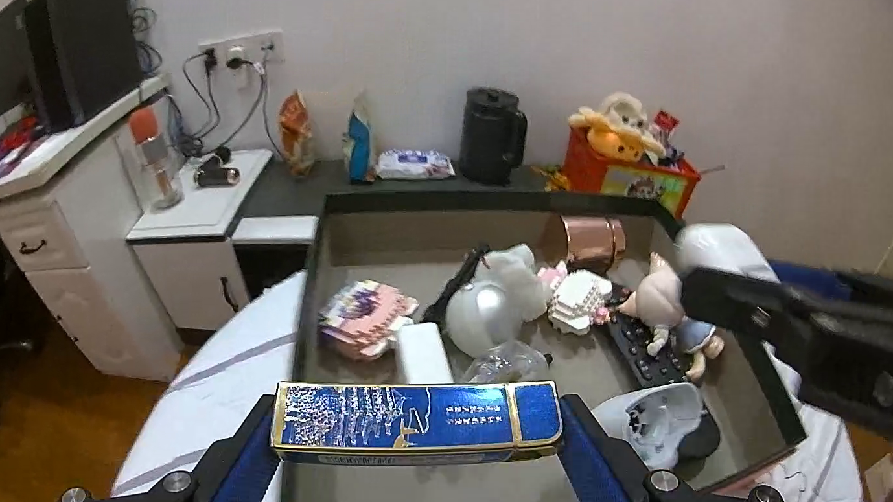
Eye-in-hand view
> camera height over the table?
roughly 20.6 cm
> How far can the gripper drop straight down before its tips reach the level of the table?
roughly 8.8 cm
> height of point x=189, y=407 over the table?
roughly 0.0 cm
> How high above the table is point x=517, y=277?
roughly 5.0 cm
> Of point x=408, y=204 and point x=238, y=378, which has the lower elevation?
point x=238, y=378
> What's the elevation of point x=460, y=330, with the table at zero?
roughly 3.5 cm
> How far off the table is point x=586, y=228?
roughly 4.9 cm
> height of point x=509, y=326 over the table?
roughly 3.6 cm
